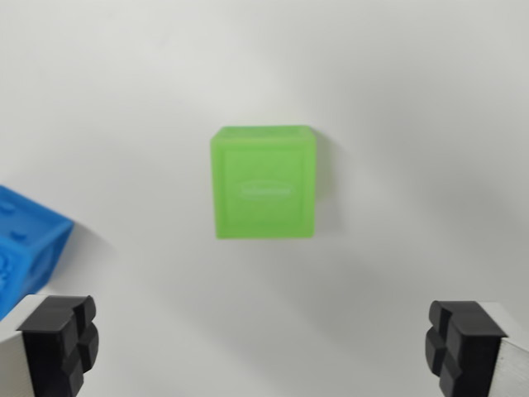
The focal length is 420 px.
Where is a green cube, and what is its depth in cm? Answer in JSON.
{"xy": [263, 165], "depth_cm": 21.7}
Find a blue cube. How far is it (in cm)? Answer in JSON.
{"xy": [34, 231], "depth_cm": 25.0}
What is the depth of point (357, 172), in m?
0.27
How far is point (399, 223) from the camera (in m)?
0.28
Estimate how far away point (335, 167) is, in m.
0.27
